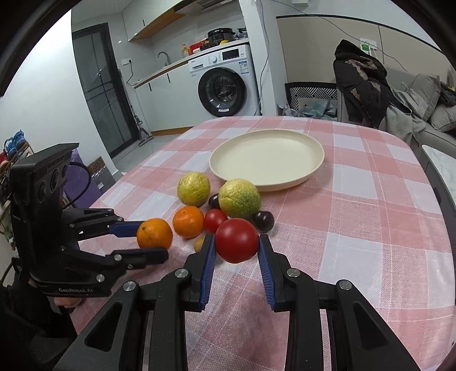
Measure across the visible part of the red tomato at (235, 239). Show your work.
Real size ≈ 2.9 cm
Endpoints: (229, 219), (242, 261)
Size in pixels = √((242 - 229)² + (261 - 219)²) = 44 px
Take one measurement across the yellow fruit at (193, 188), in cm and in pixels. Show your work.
Real size ≈ 4.5 cm
Endpoints: (177, 186), (210, 191)
Size in pixels = √((210 - 177)² + (191 - 186)²) = 33 px
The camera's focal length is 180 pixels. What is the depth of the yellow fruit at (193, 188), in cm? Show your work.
Depth = focal length · real size / size in pixels = 180 · 4.5 / 33 = 24.5 cm
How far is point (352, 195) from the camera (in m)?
0.206
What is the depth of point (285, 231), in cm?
19.0
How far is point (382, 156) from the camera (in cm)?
25.9
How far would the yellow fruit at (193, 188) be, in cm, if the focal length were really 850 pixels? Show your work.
Depth = focal length · real size / size in pixels = 850 · 4.5 / 33 = 115.9 cm
